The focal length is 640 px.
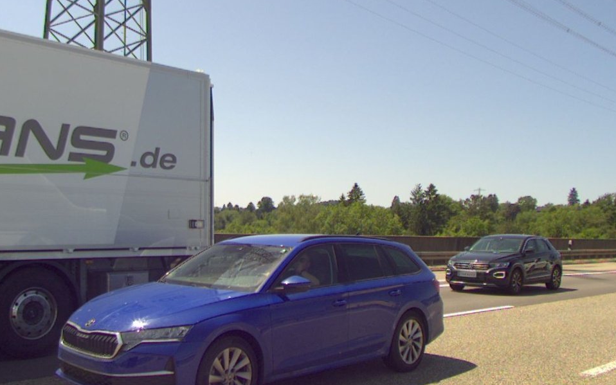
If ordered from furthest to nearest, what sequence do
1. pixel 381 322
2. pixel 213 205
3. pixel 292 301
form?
pixel 213 205
pixel 381 322
pixel 292 301

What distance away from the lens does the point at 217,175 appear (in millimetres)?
9056

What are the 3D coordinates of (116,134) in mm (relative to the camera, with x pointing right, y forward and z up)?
(-2447, 7924, 721)

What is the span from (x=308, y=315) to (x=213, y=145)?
13.0 ft

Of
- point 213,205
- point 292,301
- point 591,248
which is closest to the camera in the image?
point 292,301

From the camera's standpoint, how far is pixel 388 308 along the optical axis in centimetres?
676

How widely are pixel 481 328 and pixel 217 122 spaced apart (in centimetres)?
523

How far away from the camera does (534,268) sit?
1805 centimetres

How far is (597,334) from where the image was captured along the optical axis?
33.4ft

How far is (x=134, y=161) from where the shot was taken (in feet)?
26.5

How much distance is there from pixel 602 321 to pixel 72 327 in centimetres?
977

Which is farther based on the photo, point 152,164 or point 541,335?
point 541,335

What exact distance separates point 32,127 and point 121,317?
3133 millimetres

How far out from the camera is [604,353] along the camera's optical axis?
850 cm

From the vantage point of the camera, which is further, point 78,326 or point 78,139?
point 78,139

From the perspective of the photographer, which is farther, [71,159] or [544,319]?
[544,319]

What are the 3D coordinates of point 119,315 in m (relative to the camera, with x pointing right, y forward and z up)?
(-1.56, 5.08, -0.98)

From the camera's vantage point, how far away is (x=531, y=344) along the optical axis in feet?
29.8

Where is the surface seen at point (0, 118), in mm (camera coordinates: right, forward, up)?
(-3409, 6731, 799)

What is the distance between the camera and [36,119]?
23.2ft

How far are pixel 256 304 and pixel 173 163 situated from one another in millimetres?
3736

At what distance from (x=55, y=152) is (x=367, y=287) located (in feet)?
12.7

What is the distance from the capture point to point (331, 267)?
6.51m
